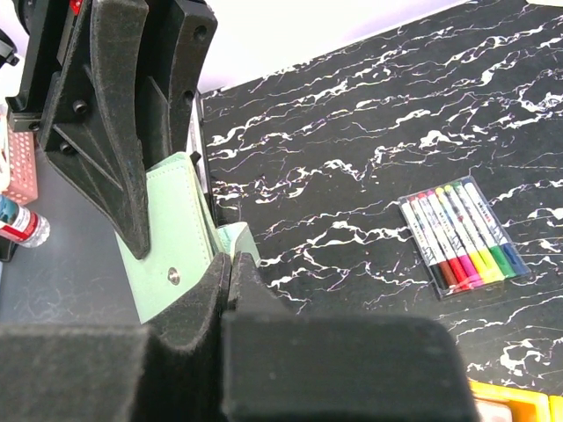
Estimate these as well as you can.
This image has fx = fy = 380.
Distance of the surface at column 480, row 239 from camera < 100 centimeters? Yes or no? yes
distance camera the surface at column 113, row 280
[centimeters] 61.3 centimeters
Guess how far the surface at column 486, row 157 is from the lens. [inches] 21.9 inches
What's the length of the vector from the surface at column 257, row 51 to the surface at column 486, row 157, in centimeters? 46.0 centimeters
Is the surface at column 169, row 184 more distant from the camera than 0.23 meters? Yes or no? no
